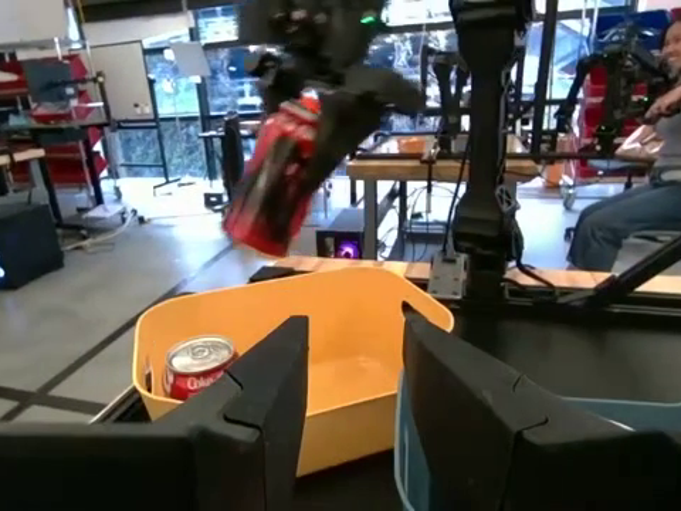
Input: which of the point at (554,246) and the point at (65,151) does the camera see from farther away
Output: the point at (65,151)
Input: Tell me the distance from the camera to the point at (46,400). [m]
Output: approx. 1.79 m
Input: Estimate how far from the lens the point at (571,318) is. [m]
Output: approx. 0.64 m
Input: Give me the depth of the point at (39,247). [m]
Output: approx. 3.05 m
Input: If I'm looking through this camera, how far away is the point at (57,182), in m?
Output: approx. 4.26 m
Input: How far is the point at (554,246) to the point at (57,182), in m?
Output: approx. 4.33 m
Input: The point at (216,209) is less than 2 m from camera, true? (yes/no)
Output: no
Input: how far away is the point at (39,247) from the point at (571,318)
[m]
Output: approx. 3.40 m
